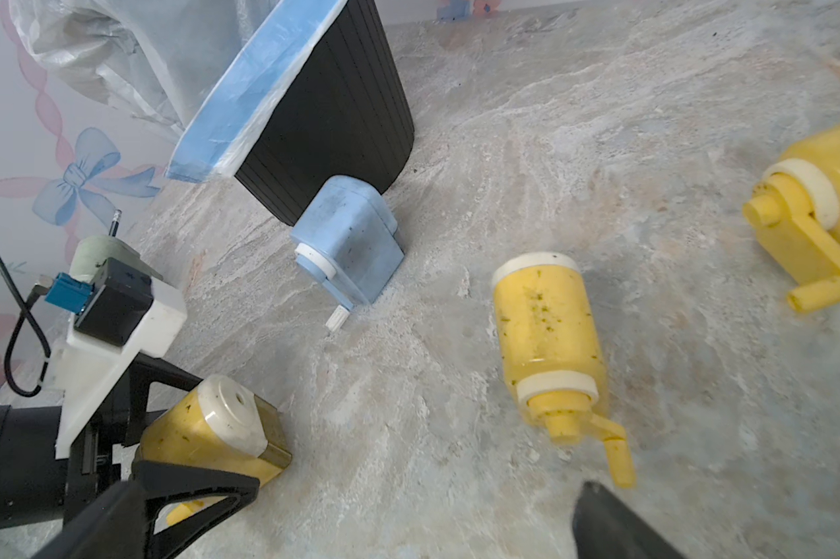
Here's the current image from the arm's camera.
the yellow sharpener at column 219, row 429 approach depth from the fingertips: 137 millimetres.
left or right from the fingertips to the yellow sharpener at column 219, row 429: Left.
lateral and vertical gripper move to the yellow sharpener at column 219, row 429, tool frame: 92 millimetres left; 126 millimetres down.
